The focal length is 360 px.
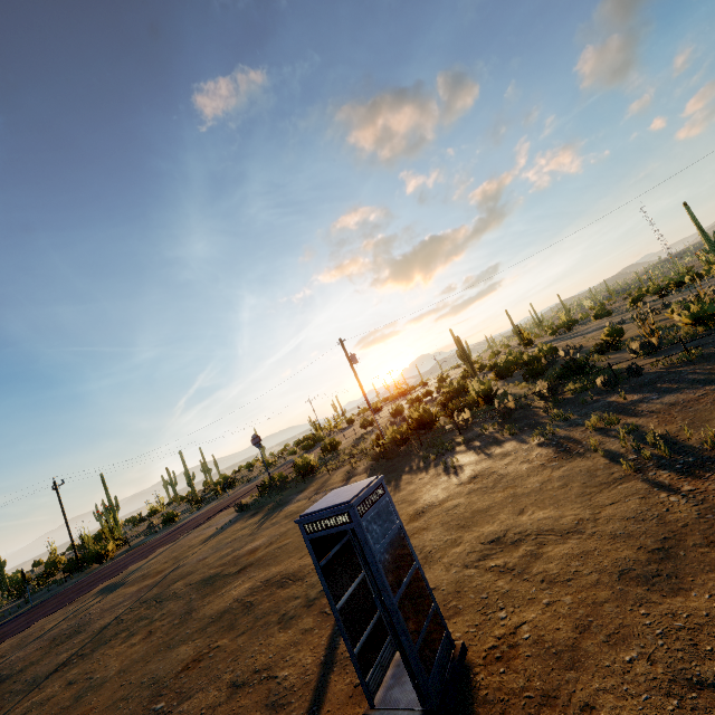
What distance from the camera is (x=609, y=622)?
179 inches

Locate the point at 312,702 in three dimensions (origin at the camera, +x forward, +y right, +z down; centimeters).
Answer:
(547, -69, 527)

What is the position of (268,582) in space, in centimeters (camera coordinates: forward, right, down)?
(1075, -267, 677)

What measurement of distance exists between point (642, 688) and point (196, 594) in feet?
43.4

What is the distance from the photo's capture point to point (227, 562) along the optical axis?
14.5 metres

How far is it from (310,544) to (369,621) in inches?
62.9

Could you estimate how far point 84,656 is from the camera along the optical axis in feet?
37.6

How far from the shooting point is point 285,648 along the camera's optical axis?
7121 mm

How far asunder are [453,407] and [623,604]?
21.3 metres

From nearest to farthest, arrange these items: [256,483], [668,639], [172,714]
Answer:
[668,639] < [172,714] < [256,483]

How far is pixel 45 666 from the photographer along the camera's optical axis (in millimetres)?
11969

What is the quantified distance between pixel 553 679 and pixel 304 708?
12.1 ft

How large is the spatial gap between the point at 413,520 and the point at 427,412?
572 inches

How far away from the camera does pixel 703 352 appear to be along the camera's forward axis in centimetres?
1502

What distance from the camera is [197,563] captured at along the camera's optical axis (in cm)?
1630

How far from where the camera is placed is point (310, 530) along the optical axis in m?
4.92

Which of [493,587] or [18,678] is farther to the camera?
[18,678]

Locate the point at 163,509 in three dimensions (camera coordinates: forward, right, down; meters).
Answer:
(69.38, -37.61, 29.59)

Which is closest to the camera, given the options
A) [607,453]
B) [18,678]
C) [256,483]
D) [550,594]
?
[550,594]

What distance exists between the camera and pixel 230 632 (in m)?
8.78

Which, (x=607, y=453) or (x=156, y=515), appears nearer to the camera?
(x=607, y=453)

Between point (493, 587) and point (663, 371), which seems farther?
point (663, 371)

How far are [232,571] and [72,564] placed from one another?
2904 cm
